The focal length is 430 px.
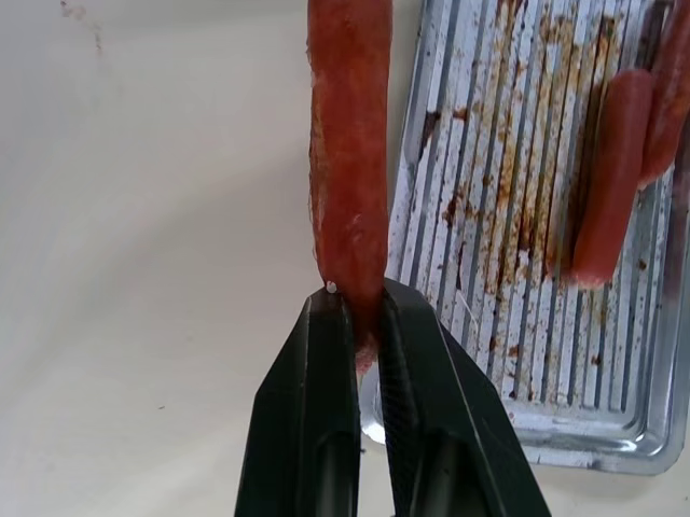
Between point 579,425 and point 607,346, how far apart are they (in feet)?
0.12

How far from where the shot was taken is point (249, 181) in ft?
0.57

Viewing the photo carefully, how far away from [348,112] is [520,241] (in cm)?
13.1

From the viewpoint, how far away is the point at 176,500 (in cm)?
17.3

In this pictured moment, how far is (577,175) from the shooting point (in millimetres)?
188

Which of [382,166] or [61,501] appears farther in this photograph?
[61,501]

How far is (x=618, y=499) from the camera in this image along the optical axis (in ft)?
0.63

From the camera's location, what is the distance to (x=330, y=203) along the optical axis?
3.25 inches

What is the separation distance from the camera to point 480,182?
0.18 metres

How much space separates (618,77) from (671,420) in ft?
0.52

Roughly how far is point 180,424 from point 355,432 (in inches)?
5.54

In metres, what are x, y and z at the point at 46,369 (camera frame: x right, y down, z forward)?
(-0.115, 0.045, 0.166)

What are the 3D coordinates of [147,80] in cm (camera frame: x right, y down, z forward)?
(-7.7, -7.2, 17.1)

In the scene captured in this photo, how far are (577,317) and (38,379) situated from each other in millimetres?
228

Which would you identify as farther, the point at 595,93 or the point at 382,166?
the point at 595,93

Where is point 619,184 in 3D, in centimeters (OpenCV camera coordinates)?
(11.8, -3.0, 17.6)

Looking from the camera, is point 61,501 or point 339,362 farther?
point 61,501

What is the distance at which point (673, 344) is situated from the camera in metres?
0.19

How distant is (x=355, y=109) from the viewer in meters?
0.08

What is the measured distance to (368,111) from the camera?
0.265 feet
